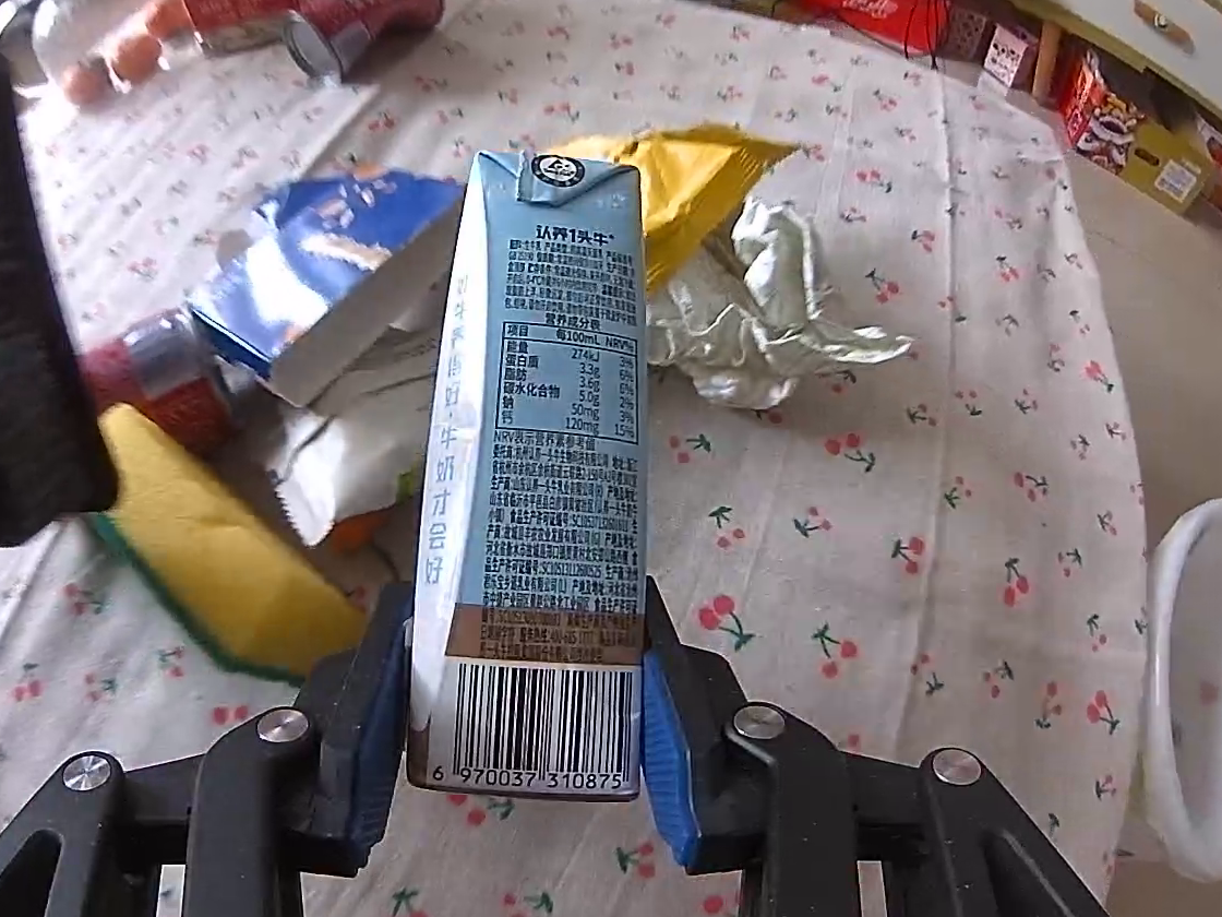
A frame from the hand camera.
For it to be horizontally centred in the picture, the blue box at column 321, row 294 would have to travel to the right.
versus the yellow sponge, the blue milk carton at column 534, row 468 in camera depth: closer
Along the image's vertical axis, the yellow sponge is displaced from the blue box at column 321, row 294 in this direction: down.
